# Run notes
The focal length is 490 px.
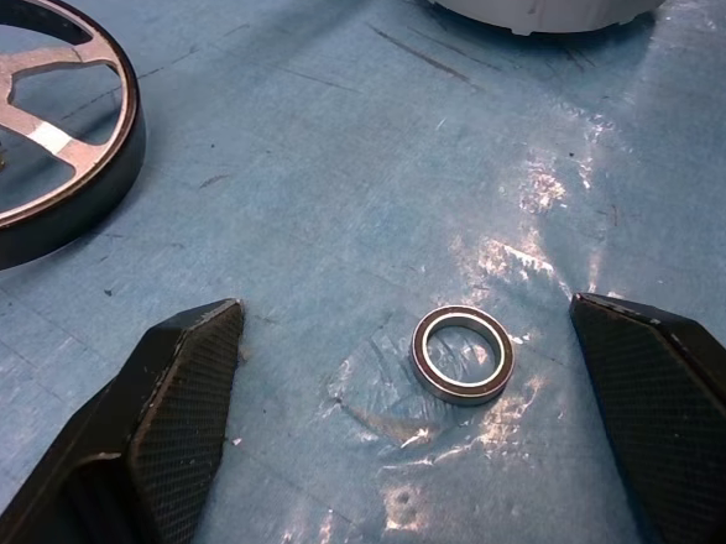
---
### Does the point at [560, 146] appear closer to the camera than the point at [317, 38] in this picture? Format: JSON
{"answer": true}

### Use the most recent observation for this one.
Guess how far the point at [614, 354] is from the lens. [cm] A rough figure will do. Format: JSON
{"answer_cm": 8}

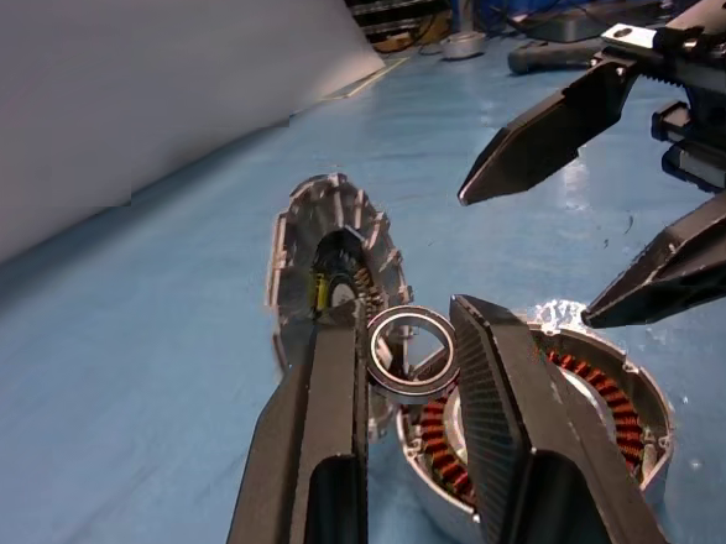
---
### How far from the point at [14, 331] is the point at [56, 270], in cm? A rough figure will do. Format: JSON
{"answer_cm": 10}

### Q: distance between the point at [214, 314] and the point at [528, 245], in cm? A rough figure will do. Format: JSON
{"answer_cm": 22}

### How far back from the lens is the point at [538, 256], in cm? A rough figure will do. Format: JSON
{"answer_cm": 32}

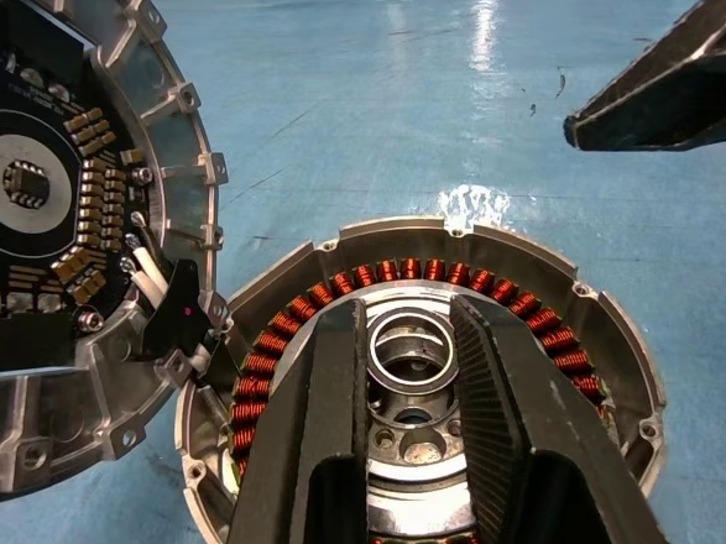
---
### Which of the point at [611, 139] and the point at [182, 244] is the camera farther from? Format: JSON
{"answer": "point at [182, 244]"}

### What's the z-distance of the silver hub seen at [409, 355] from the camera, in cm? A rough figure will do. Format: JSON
{"answer_cm": 11}

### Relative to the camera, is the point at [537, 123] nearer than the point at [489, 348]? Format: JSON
{"answer": false}

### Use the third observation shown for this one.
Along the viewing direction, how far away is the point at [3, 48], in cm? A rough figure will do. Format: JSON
{"answer_cm": 8}

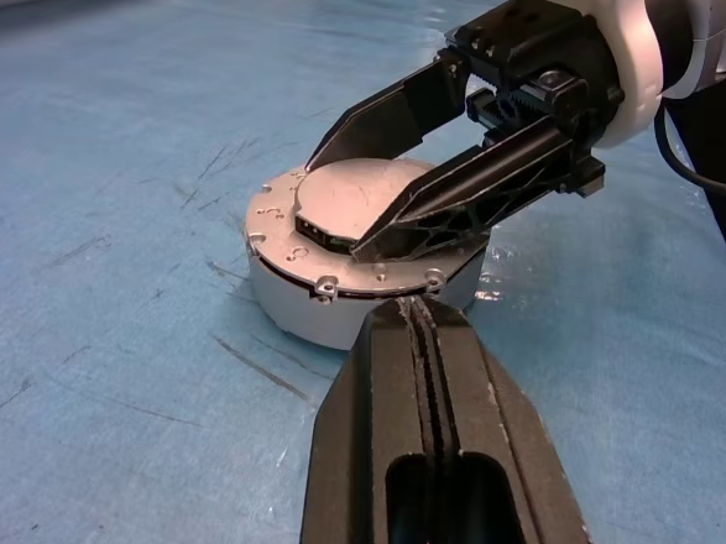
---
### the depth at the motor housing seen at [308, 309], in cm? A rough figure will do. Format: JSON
{"answer_cm": 17}

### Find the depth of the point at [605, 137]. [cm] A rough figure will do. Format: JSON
{"answer_cm": 17}

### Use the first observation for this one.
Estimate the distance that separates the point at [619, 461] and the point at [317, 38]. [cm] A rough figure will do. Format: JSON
{"answer_cm": 16}

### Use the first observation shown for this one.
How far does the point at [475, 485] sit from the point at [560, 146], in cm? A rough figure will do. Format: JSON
{"answer_cm": 10}

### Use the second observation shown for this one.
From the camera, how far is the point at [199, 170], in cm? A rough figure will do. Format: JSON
{"answer_cm": 65}

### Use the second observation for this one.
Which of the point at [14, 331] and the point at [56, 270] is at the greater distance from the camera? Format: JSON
{"answer": "point at [56, 270]"}

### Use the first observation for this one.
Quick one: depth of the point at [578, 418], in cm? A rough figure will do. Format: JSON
{"answer_cm": 10}

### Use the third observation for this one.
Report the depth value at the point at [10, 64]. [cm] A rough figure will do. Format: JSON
{"answer_cm": 8}

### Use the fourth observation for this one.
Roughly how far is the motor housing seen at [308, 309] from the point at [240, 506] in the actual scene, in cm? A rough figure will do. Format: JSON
{"answer_cm": 6}

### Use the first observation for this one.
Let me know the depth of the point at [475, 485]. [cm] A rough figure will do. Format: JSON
{"answer_cm": 9}

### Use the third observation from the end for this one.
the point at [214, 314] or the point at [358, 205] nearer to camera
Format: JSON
{"answer": "point at [358, 205]"}

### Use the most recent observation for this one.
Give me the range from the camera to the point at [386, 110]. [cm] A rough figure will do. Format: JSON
{"answer_cm": 19}

